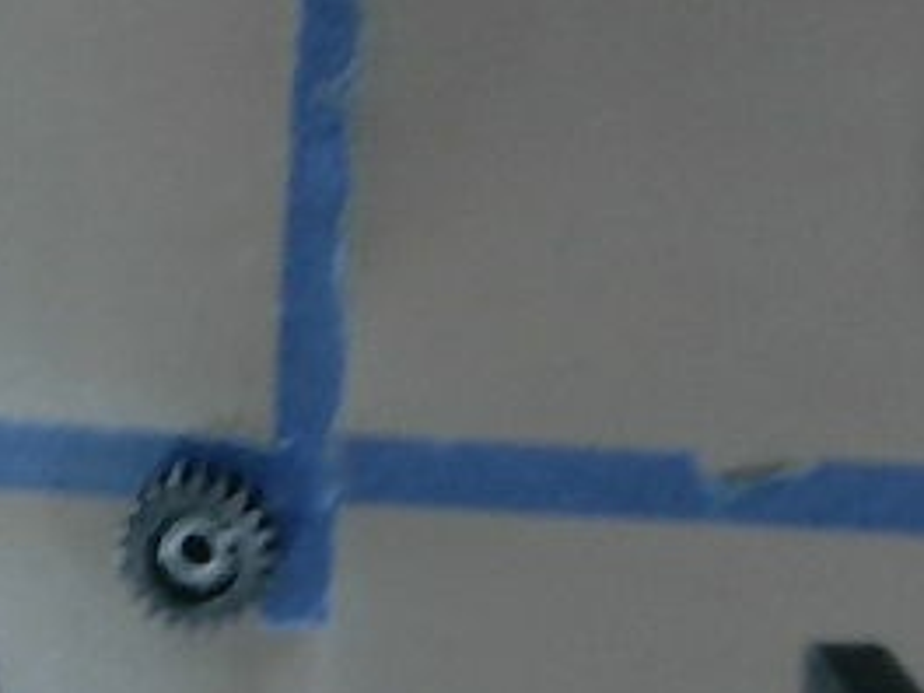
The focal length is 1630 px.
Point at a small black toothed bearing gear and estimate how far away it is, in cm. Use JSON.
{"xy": [201, 547], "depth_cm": 23.8}
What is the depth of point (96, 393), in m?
0.238
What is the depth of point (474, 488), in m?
0.236
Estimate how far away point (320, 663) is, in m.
0.238
